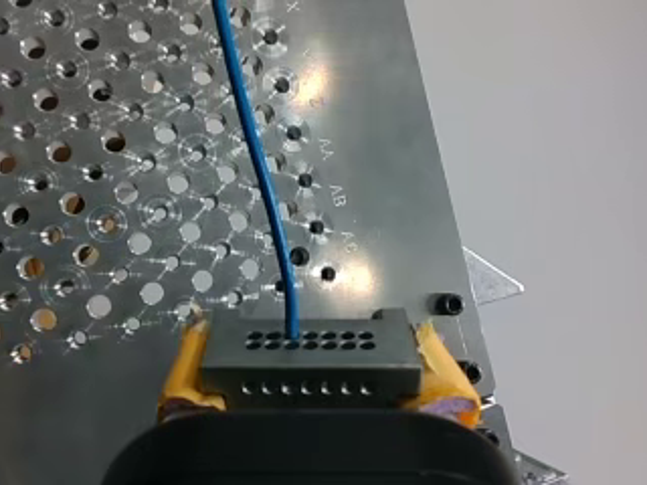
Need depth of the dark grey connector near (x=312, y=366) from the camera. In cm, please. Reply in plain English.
In camera coordinates, the dark grey connector near (x=312, y=366) has a depth of 11.3 centimetres.
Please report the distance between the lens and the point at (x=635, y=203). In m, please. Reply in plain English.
The camera is separated from the point at (x=635, y=203) by 0.319 metres.
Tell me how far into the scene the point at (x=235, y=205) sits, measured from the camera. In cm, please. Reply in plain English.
The camera is separated from the point at (x=235, y=205) by 24.2 centimetres.
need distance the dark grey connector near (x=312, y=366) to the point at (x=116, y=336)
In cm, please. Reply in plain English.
Between the dark grey connector near (x=312, y=366) and the point at (x=116, y=336), the distance is 13.8 centimetres.
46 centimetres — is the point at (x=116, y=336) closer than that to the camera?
Yes
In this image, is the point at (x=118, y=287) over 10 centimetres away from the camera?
Yes
